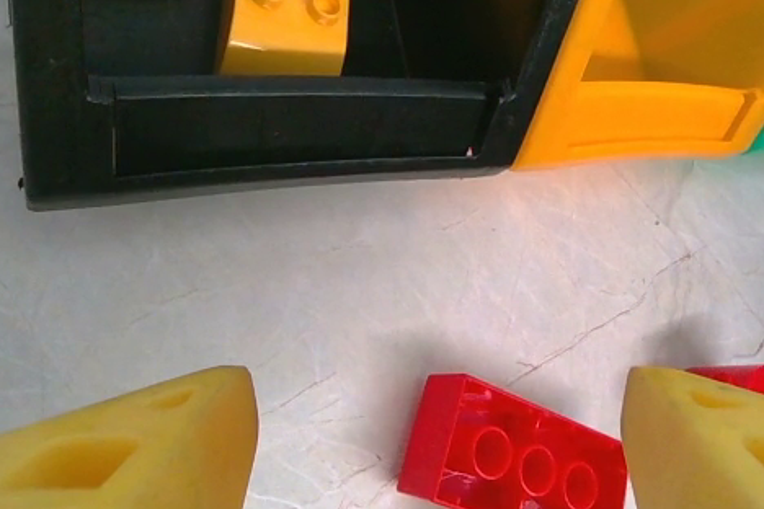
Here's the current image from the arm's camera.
As a diptych made by cutting this image in two, which panel shows the red lego near (497, 457), left or right?
right
If you reflected this image in a mirror held along its side edge, would the reflection show the red lego near (497, 457) to the left or right of the yellow-orange lego near (286, 4)?
left
Sorting the yellow-orange lego near (286, 4) and the red lego near (497, 457) by pixel row counted from the top, smallest first, which ends up first in the list: the yellow-orange lego near (286, 4) or the red lego near (497, 457)?
the yellow-orange lego
To crop the yellow-orange lego near (286, 4) out of the photo while keeping the red lego near (497, 457), which edge should you trim from: top or bottom?
top
